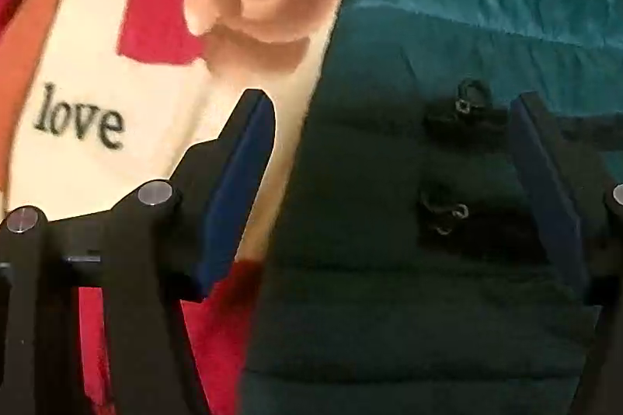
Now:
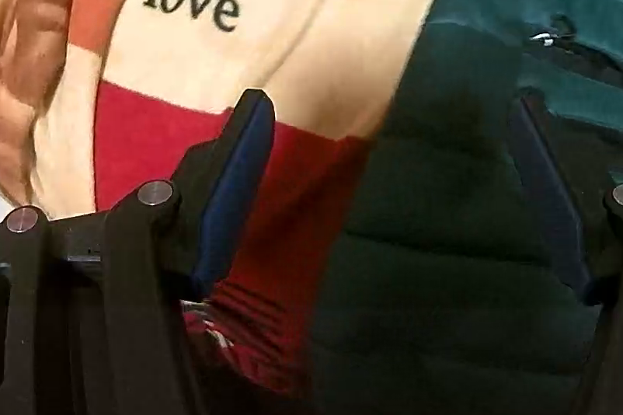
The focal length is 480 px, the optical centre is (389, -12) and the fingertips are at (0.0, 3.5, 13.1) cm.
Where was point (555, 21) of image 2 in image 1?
[464, 88]
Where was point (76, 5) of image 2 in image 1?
out of view
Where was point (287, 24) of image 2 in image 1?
[170, 133]
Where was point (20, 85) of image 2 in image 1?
out of view
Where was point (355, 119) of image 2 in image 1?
[247, 236]
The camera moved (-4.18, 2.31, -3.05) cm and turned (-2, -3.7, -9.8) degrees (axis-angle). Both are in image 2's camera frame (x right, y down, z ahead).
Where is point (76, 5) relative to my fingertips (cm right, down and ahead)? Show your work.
Match in image 1: out of view, so can't triangulate
Depth by eye ≈ 20.2 cm
Right of the camera ≈ -15.6 cm
Down from the camera ≈ 0.8 cm
Offset = (right, down, depth) − fingertips = (-15.6, 0.8, 20.2) − (0.0, 3.5, 13.1) = (-15.6, -2.7, 7.1) cm
Between the fingers? no
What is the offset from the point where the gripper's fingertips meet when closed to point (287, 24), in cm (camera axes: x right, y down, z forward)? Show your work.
Match in image 1: (170, 133)
Lens distortion: too large to triangulate
Depth by eye ≈ 22.0 cm
Right of the camera = (x − centre x) × depth ÷ focal length = (287 − 389) × 22.0 ÷ 480 = -4.7 cm
Down from the camera = (y − centre y) × depth ÷ focal length = (24 − (-12)) × 22.0 ÷ 480 = 1.6 cm
Offset = (right, down, depth) − fingertips = (-4.7, 1.6, 22.0) − (0.0, 3.5, 13.1) = (-4.7, -1.9, 8.9) cm
Between the fingers? no
